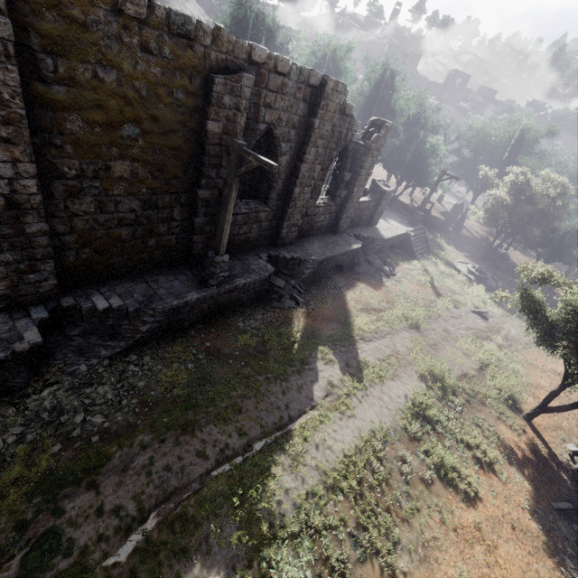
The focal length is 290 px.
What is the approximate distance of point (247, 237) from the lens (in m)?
12.6

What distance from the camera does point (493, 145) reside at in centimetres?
3534

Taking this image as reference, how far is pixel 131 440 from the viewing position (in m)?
6.71

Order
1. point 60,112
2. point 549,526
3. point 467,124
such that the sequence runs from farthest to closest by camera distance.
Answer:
point 467,124 > point 549,526 > point 60,112

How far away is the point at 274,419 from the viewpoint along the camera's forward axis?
8281 millimetres

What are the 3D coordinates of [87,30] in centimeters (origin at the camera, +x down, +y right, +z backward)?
(-504, -393, -562)

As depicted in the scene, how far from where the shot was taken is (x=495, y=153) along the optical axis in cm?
3553

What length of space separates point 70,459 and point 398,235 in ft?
71.3

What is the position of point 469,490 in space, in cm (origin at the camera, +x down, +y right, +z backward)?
(591, 528, -847)

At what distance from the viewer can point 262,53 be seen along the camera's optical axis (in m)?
8.27

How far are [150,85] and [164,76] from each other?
438 millimetres

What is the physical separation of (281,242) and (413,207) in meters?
30.4

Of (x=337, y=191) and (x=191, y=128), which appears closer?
(x=191, y=128)

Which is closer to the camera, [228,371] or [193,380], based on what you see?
[193,380]

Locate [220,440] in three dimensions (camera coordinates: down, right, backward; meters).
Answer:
(3.84, -1.73, -7.34)

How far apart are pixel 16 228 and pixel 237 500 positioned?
769 centimetres

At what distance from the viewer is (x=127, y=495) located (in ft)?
19.2

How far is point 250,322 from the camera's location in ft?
37.2

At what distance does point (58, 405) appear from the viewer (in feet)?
22.4

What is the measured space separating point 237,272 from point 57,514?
8.16 meters

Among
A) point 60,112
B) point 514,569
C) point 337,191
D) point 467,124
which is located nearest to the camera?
point 60,112

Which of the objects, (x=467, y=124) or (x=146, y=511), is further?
(x=467, y=124)

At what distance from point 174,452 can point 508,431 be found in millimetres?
12068
